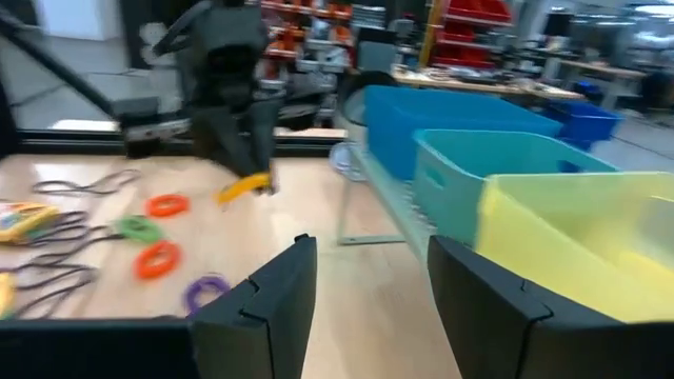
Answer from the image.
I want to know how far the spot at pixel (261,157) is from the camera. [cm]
28.7 cm
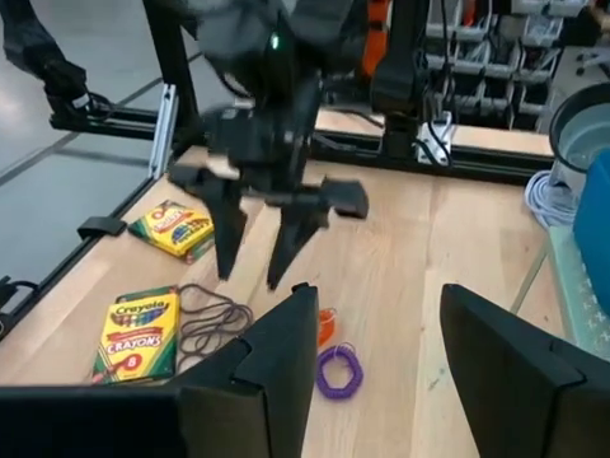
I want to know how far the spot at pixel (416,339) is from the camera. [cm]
41.6 cm
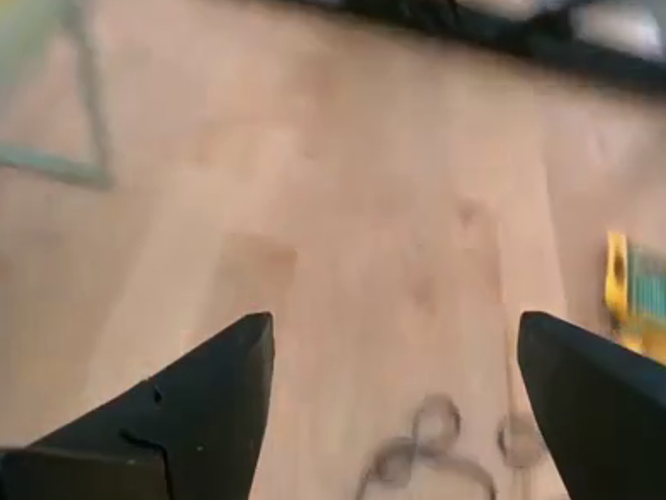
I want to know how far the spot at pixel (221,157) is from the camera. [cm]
39.3 cm
